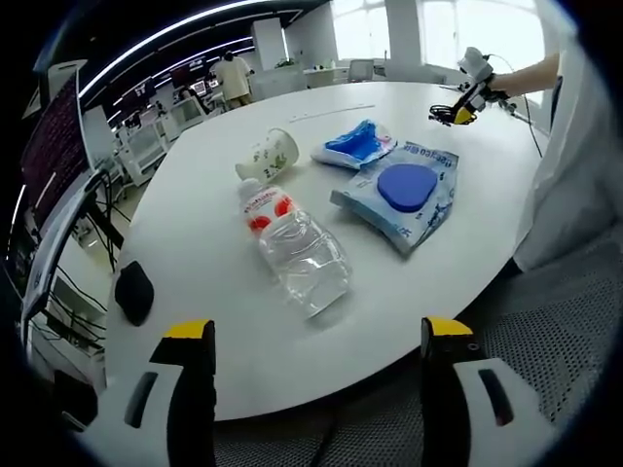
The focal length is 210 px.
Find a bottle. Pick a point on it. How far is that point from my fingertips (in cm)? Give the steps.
Where the fingertips would meet: pixel (314, 310), depth ≈ 12.4 cm
Bottle: pixel (306, 257), depth ≈ 15.8 cm
Ahead = object depth - fingertip depth = 15.8 - 12.4 = 3.4 cm
Right of the fingertips ≈ -0.7 cm
Down from the fingertips ≈ -3.0 cm
Total distance = √(ahead² + right² + down²) = √(3.4² + (-0.7)² + (-3.0)²) = 4.6 cm
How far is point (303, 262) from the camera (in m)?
0.158
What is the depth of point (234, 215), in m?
0.266
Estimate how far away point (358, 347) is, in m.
0.140
